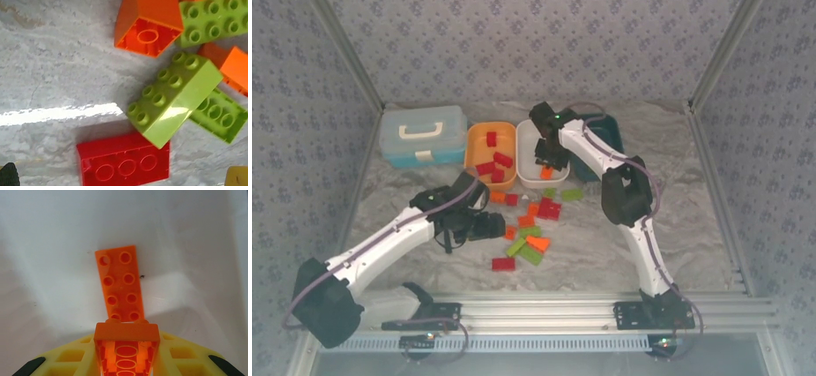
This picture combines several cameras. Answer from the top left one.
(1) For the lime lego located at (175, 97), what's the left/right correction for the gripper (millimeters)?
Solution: 35 mm to the right
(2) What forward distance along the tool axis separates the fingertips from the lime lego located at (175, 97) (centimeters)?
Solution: 8.5 cm
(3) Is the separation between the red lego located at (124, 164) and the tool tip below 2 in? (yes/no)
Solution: no
